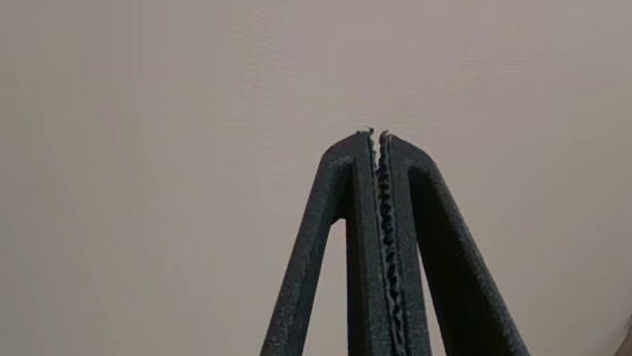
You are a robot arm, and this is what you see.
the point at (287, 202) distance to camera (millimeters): 575
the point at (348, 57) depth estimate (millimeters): 498
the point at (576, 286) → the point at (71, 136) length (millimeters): 468
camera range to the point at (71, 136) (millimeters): 510
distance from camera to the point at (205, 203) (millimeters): 566
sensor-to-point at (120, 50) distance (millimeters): 474
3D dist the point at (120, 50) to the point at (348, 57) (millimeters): 151
